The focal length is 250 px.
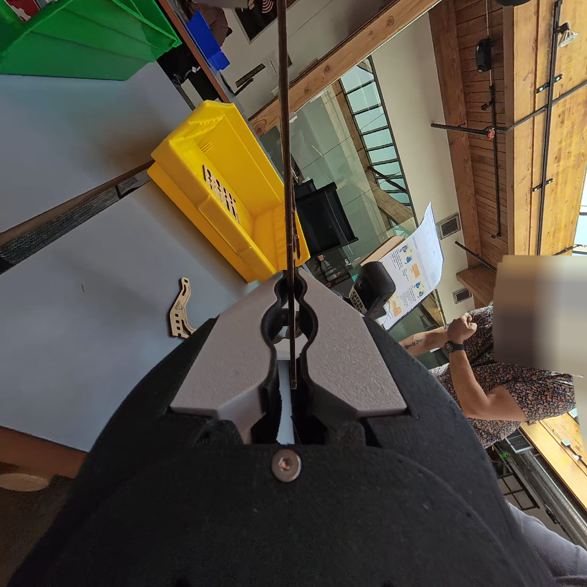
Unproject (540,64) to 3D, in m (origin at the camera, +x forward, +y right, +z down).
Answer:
(2.431, 2.440, -2.265)

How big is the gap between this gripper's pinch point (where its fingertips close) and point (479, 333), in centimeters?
102.6

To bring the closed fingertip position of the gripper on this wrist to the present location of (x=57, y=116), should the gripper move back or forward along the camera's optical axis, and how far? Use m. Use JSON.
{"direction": "forward", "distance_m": 0.063}

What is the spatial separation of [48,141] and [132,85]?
29.3 cm

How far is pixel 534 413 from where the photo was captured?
77.1cm

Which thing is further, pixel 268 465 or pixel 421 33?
pixel 421 33

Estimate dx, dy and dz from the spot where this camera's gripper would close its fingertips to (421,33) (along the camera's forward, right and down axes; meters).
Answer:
(2.989, 1.633, -3.303)

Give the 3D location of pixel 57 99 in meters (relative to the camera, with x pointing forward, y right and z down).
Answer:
(0.227, -0.218, -0.179)

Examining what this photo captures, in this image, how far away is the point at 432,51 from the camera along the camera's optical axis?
325.8cm

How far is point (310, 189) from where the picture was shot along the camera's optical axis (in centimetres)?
301.9

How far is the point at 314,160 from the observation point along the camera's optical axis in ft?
13.34

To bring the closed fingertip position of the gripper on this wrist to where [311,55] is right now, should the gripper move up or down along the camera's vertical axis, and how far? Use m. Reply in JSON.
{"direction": "up", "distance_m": 3.448}

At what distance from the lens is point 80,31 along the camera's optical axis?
19.5 cm

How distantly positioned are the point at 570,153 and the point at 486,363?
394.9 centimetres

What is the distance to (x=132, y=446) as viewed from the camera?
5.7cm

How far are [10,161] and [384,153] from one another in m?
4.89

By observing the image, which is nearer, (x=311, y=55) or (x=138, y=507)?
(x=138, y=507)

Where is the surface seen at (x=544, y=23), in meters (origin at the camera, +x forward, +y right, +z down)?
(2.249, 2.288, -2.461)

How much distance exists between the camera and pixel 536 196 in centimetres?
331.6

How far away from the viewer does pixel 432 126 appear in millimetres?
3713

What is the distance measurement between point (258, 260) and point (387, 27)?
3.03 meters

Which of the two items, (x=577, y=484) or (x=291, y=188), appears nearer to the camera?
(x=291, y=188)

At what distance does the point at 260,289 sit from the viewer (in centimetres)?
11.3

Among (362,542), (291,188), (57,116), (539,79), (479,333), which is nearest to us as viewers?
(362,542)

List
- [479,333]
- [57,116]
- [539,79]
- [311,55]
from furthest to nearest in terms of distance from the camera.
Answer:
[311,55] > [539,79] > [479,333] > [57,116]

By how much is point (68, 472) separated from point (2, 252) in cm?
12.3

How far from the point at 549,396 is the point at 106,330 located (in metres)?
1.11
